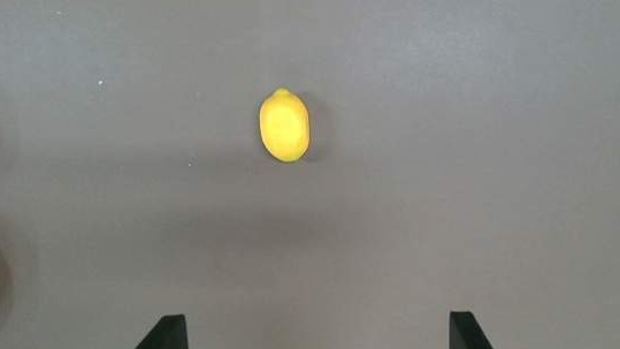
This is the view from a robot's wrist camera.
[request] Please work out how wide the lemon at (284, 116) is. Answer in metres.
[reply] roughly 0.058 m
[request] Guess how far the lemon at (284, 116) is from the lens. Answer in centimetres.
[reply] roughly 53.3 cm
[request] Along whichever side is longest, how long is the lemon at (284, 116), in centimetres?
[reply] roughly 8.9 cm
